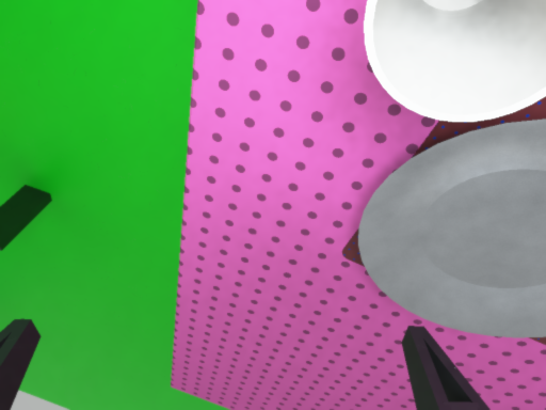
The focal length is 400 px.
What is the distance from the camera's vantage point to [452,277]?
13.30 inches

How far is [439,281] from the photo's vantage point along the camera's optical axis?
341 millimetres

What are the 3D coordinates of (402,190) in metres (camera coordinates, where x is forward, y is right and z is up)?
(0.280, 0.090, 0.010)

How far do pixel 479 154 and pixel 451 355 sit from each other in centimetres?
26.2

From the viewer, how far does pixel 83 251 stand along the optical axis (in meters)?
1.928

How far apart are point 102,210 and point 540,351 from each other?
1611mm

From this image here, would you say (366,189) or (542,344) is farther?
(542,344)

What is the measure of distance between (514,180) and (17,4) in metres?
1.348

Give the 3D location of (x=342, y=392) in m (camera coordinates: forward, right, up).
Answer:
(0.546, 0.095, -0.254)

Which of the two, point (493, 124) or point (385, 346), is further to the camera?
point (385, 346)

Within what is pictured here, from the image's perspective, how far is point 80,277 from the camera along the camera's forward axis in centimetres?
211.0

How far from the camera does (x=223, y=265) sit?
424 mm

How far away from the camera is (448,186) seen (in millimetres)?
279

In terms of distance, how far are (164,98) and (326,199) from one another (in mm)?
1009

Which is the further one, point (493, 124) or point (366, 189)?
point (366, 189)

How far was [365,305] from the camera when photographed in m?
0.405

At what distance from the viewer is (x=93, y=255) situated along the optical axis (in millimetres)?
1931
